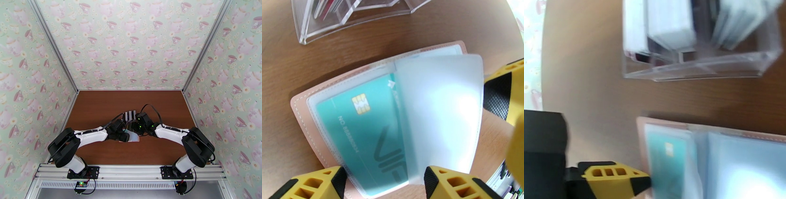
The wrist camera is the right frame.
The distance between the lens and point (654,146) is 7.1in.
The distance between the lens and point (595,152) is 11.0in.
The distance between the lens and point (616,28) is 8.4in.
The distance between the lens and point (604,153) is 10.2in.
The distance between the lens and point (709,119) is 5.5in.
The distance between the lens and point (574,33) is 12.0in.
